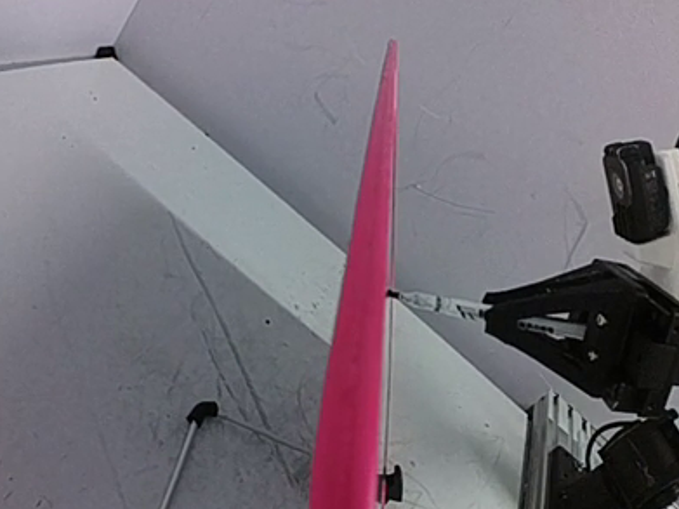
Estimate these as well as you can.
The estimated depth of the surface at [299, 414] from the camera is 45.7cm.
In the depth comparison of the surface at [280, 118] and the surface at [563, 61], the closer one is the surface at [563, 61].
The depth of the surface at [659, 148] is 58.5cm.
Looking through the camera, the surface at [75, 315] is about 38.9cm away.
Relative to the camera, the surface at [70, 99] sits at a depth of 58.9cm.
As the crow flies, the surface at [75, 315] to the surface at [438, 419] is 36.0cm.
